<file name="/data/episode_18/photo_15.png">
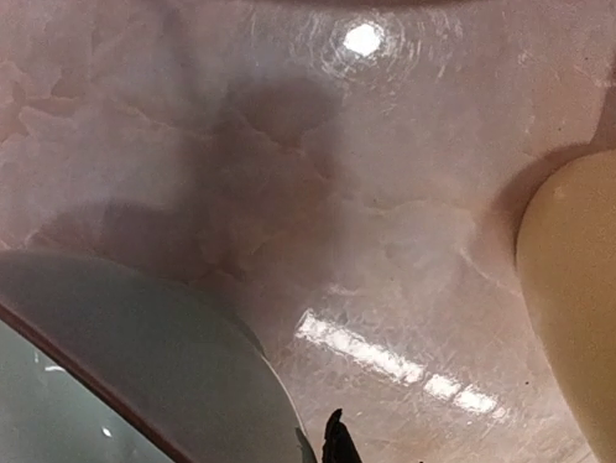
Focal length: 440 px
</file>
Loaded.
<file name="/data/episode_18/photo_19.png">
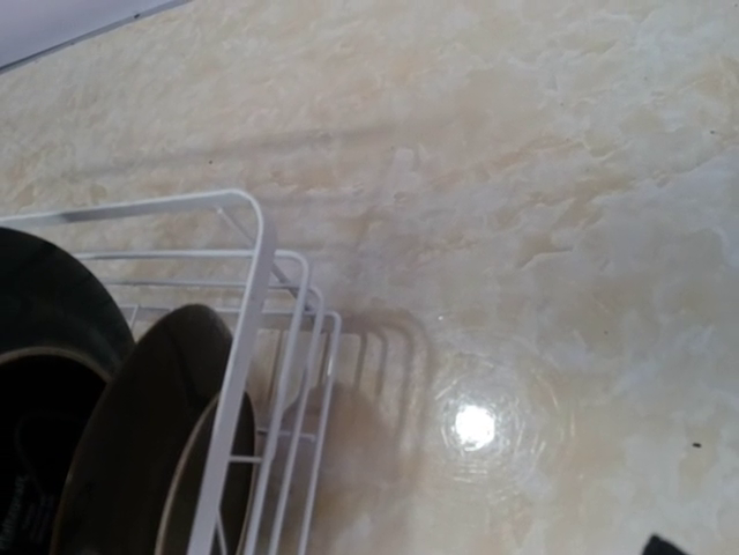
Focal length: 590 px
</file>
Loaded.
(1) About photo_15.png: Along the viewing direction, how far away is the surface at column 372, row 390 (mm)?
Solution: Looks like 152 mm.
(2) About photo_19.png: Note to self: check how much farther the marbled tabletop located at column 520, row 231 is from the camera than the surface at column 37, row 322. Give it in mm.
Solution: 78 mm, approximately.
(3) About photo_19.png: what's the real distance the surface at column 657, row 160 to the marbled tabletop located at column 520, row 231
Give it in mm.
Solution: The distance is about 79 mm.
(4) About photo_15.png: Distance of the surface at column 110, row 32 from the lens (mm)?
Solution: Maybe 116 mm.
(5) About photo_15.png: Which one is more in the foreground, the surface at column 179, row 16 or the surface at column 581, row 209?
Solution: Looks like the surface at column 581, row 209.
